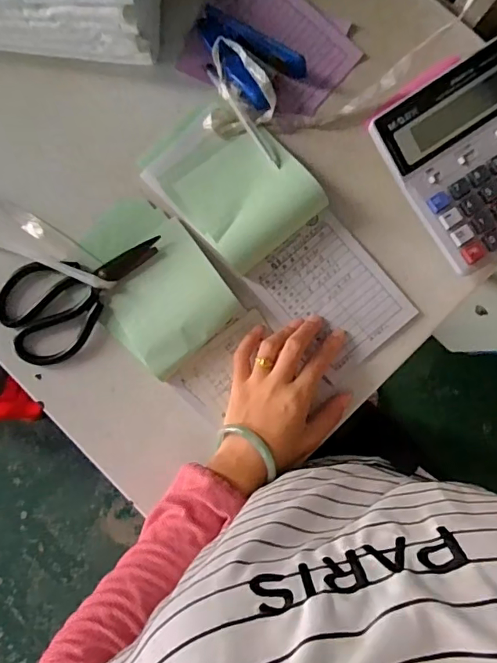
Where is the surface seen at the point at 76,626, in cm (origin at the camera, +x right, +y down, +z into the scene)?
(-12.3, 21.2, 33.2)

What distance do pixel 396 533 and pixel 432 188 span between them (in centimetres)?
30.5

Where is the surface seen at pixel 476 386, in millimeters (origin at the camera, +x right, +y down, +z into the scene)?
(617, 150, 1251)

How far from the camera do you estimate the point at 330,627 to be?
18.5cm

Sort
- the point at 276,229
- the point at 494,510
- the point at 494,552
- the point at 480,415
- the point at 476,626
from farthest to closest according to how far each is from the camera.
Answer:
1. the point at 480,415
2. the point at 276,229
3. the point at 494,510
4. the point at 494,552
5. the point at 476,626

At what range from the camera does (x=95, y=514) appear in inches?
52.21

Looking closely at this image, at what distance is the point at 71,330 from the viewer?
454 millimetres

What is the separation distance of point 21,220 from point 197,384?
9.70 inches

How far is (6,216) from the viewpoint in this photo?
0.473 m

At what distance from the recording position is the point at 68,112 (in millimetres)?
475

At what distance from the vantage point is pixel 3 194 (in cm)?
47.9

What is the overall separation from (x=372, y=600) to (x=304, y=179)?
13.30 inches

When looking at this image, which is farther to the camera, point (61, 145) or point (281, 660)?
point (61, 145)

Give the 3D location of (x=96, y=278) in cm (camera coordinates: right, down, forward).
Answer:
(-14.7, -5.1, 44.7)

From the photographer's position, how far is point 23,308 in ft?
1.518

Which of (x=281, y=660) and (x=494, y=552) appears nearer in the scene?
(x=281, y=660)

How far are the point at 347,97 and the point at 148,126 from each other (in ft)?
0.650

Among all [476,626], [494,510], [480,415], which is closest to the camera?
[476,626]

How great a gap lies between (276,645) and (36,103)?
1.701 ft

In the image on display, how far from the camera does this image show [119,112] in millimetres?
467

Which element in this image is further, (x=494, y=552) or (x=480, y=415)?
(x=480, y=415)

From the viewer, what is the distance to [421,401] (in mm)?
1261

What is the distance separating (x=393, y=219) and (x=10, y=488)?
1.289 metres
